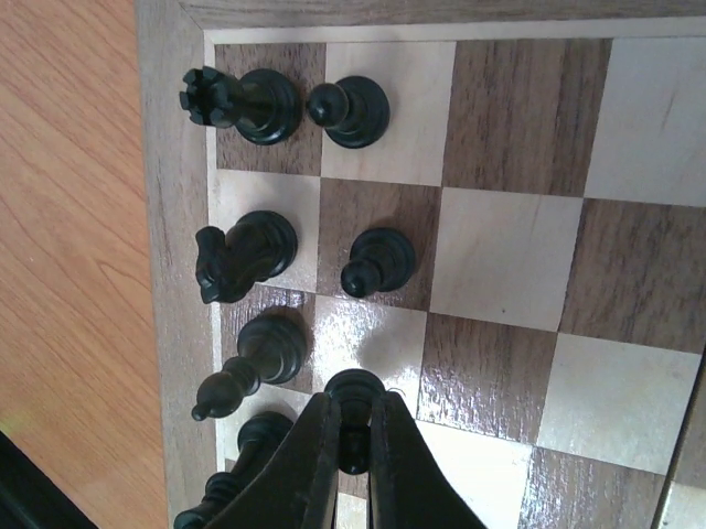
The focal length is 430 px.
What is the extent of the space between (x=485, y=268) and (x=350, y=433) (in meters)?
0.047

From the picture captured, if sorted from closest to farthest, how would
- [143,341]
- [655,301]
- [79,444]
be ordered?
1. [655,301]
2. [143,341]
3. [79,444]

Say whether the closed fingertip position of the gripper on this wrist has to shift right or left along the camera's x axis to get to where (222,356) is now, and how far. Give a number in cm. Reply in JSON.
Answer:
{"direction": "left", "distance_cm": 4.0}

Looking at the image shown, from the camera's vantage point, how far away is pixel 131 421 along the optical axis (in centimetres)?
18.3

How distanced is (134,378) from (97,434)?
41 mm

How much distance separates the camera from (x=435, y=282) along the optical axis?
104mm

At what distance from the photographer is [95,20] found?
143mm

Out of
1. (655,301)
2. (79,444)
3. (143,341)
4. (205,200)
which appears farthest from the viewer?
(79,444)

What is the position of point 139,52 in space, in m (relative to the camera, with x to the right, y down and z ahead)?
(-0.057, -0.056, 0.114)

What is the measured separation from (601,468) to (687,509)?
19 mm

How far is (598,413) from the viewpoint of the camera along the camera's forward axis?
9.9 centimetres

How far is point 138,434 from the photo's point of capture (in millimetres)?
184

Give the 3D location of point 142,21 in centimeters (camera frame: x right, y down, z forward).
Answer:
(-5.5, -6.3, 11.1)

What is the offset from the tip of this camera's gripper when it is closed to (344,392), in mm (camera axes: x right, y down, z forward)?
(-3, -5, 2)

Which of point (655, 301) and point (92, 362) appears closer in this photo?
point (655, 301)

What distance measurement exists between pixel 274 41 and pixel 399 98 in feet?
0.111

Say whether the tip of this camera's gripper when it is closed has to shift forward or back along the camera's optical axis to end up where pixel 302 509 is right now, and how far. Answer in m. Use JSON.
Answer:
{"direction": "back", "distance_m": 0.045}

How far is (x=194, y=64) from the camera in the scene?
0.110 metres

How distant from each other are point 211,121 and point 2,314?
175mm

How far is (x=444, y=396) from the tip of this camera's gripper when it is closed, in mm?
27

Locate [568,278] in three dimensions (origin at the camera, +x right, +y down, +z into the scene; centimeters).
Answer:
(4.7, 0.3, 9.5)

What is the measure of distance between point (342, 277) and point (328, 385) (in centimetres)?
2.8

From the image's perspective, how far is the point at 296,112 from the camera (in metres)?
0.101

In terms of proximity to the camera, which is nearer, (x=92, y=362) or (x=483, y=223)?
(x=483, y=223)

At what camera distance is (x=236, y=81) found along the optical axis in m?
0.086

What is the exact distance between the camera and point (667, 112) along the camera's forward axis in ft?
0.270

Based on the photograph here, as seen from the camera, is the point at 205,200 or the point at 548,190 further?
the point at 205,200
